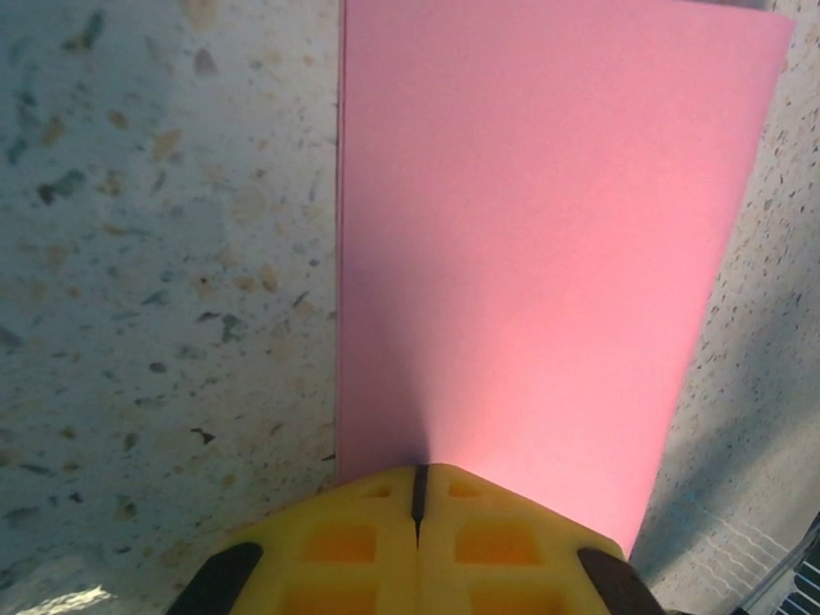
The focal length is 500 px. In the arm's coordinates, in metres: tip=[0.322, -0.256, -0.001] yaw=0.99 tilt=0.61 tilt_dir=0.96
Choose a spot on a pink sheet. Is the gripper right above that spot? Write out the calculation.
Pink sheet: at (547, 156)
Spot straight below the gripper: (414, 486)
Offset right in the picture ≈ 0.026 m
Offset up in the picture ≈ 0.058 m
Picture right, in the arm's axes = (cos(yaw), sin(yaw)) = (cos(0.99), sin(0.99)) = (0.549, 0.836)
Picture up, in the arm's axes = (-sin(yaw), cos(yaw)) = (-0.836, 0.549)
Move = offset right × picture right + offset up × picture up = 0.026 × (0.549, 0.836) + 0.058 × (-0.836, 0.549) = (-0.034, 0.054) m
New position = tip + move = (0.322, -0.256) + (-0.034, 0.054) = (0.288, -0.202) m
Distance to move = √((-0.034)² + 0.054²) = 0.064 m
Lined up (within 0.02 m)? 0.064 ≥ 0.02, so no
